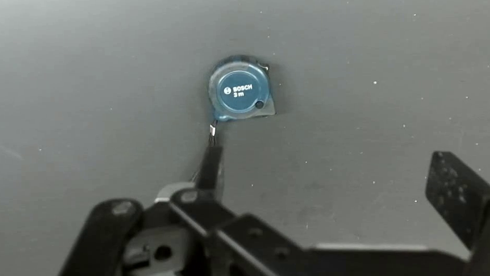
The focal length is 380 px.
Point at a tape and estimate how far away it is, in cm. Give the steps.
Location: (240, 88)
Opposite edges: (208, 92), (269, 83)
Span in the image = sqrt((269 - 208)^2 + (92 - 83)^2) = 62 px
Physical span: about 5.9 cm
Depth = focal length * physical span / span in the image = 380 * 5.9 / 62 = 36.2 cm
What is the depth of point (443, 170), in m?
0.148
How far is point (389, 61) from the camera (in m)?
0.391
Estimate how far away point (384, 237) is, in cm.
45.7
